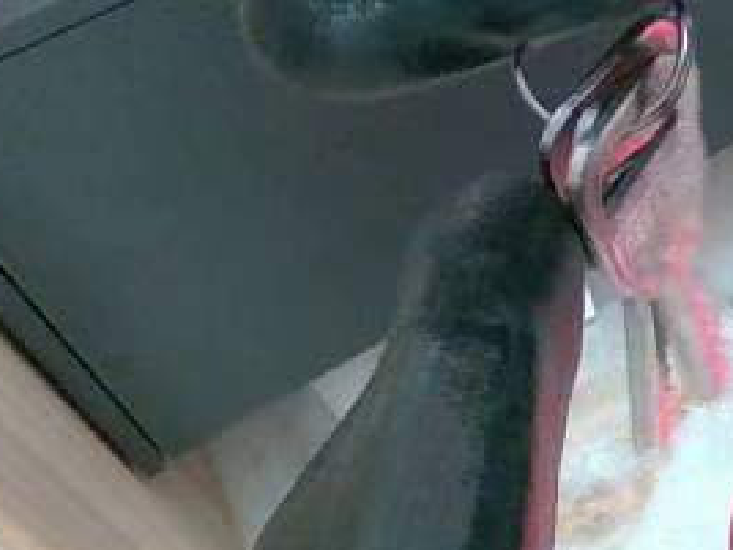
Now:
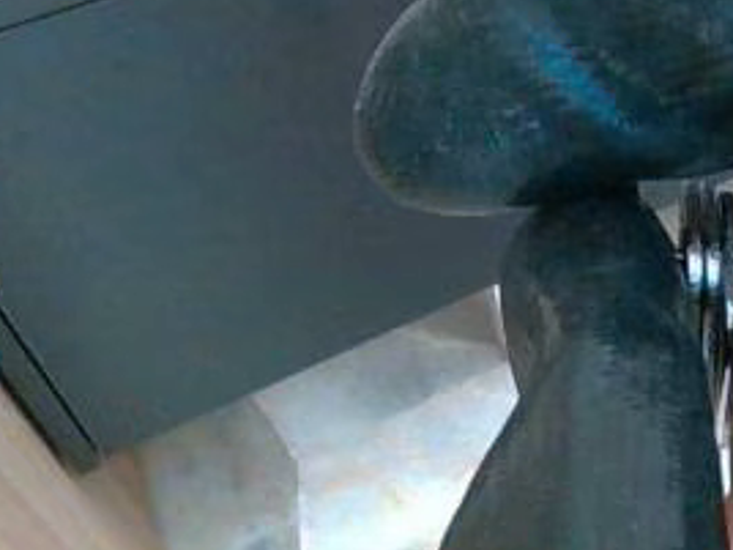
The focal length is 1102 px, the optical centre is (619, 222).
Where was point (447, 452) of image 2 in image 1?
hidden
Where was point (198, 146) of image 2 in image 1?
[224, 147]
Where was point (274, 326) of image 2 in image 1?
[321, 317]
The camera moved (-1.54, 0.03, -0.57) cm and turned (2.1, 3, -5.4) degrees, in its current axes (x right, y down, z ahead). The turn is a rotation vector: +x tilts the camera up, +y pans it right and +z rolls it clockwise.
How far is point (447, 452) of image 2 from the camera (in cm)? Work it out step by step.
In image 1: hidden, so can't triangulate
Depth ≈ 97.8 cm
